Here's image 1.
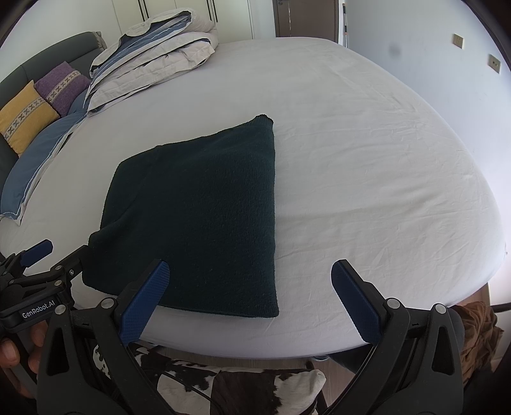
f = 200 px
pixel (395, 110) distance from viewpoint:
39.3 centimeters
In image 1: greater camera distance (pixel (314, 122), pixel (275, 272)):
pixel (314, 122)
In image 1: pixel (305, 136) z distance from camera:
35.0 centimeters
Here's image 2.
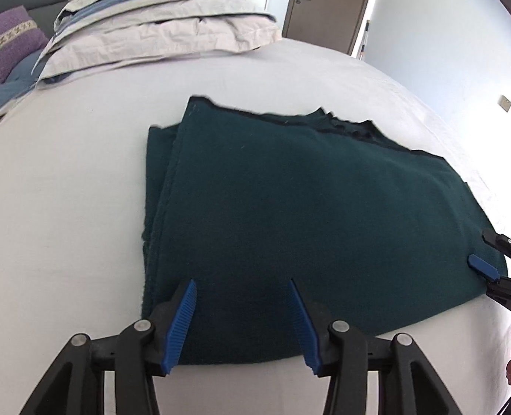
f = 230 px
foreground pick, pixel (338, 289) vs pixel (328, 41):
pixel (338, 289)
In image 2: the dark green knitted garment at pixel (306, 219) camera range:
17.3 centimeters
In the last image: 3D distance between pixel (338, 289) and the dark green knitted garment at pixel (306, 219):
5.9 centimeters
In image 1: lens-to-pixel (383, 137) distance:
33.6 centimeters
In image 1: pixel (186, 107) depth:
47.5 centimeters
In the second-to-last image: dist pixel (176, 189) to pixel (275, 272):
17.2 centimeters
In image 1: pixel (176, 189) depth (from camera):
26.0 centimeters
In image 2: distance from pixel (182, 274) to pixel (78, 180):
15.5 centimeters
